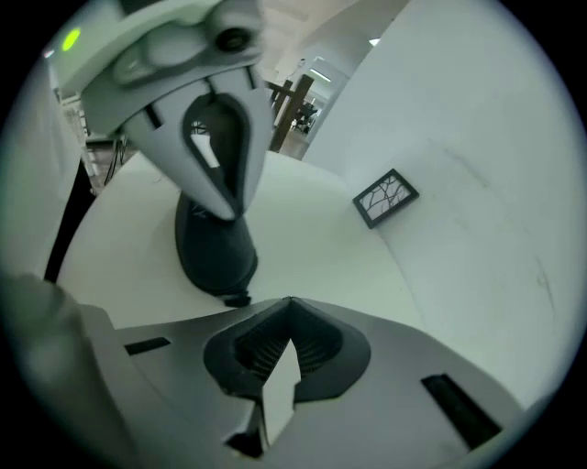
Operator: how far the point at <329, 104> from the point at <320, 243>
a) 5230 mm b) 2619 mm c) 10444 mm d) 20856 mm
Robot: a
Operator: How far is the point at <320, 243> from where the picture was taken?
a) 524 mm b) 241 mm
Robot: b
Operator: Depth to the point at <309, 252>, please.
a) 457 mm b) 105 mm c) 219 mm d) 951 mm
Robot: c
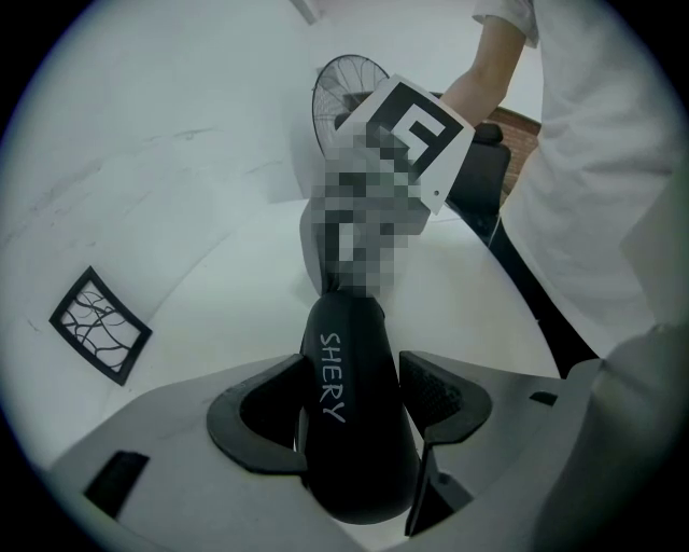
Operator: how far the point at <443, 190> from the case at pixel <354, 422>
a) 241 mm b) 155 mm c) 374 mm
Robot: b
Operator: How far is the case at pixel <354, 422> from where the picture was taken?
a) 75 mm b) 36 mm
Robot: a
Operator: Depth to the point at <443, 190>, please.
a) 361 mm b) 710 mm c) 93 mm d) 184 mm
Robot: c
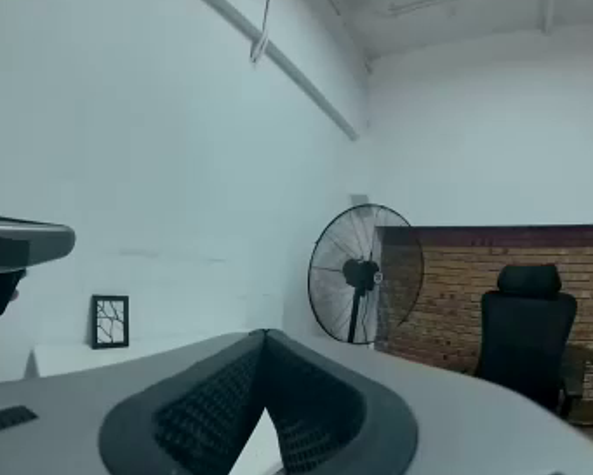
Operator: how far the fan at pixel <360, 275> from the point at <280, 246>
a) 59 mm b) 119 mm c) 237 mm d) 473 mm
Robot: d
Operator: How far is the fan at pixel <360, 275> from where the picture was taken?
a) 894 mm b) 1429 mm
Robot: b
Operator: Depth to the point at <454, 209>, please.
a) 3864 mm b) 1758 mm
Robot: b
